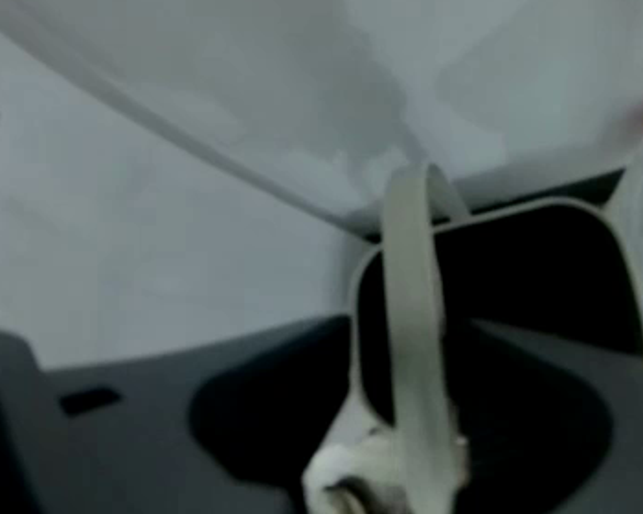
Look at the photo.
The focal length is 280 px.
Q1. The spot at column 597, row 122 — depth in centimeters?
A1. 13.4 cm

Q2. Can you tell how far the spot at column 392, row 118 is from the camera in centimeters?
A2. 17.7 cm

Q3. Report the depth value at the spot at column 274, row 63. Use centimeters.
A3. 14.2 cm

